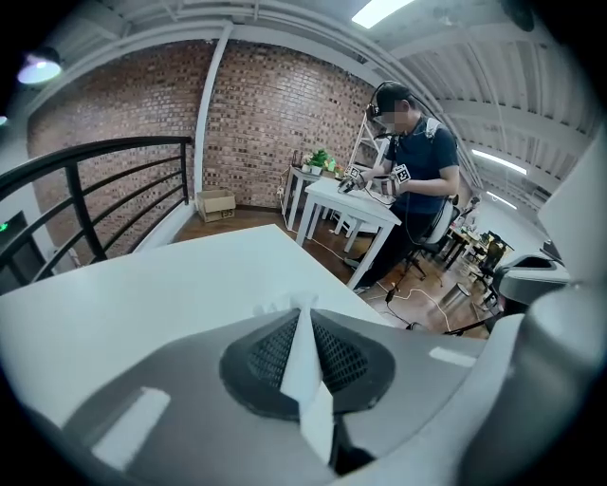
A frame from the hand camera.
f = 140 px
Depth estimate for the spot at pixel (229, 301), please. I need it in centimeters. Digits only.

15.9

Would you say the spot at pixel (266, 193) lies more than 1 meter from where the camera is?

yes

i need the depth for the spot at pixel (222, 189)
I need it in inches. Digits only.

70.9

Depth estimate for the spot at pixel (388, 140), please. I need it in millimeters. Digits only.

1346

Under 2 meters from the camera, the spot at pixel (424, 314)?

yes

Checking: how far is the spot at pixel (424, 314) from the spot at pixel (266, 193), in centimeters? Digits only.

248.2

